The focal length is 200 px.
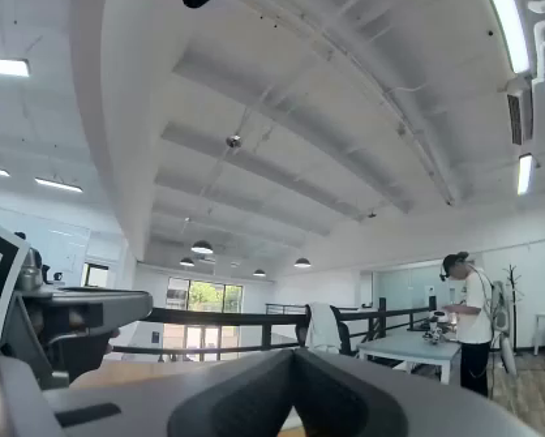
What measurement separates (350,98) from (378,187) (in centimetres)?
210.7

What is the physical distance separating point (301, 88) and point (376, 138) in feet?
4.55

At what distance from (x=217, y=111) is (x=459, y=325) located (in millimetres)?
3868

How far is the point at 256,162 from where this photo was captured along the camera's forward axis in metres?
3.93

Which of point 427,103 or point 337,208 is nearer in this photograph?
point 427,103

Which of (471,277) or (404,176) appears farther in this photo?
(404,176)

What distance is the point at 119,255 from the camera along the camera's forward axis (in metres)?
4.44

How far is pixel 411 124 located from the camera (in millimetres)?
2144

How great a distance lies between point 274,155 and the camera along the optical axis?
3699 millimetres

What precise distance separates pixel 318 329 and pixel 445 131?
10.265 ft

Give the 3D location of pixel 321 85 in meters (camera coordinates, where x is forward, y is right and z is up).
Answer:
(2.215, 0.555, 1.660)

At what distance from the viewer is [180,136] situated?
3.32m

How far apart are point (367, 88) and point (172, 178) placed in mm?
4218

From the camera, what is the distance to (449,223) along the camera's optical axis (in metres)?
3.56

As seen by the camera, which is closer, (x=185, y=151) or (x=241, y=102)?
(x=241, y=102)

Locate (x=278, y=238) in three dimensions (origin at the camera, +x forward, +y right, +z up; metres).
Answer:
(6.620, 0.193, -0.653)

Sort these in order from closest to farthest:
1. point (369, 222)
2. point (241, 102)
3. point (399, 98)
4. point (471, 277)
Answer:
point (471, 277) → point (399, 98) → point (241, 102) → point (369, 222)

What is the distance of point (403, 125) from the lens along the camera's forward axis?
7.435ft

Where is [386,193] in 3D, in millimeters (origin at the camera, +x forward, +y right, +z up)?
(3884, 2444, 608)

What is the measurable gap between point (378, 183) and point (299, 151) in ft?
5.79

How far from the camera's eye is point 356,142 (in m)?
2.98

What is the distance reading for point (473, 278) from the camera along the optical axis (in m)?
1.02

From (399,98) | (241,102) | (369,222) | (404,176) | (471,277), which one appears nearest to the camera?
(471,277)
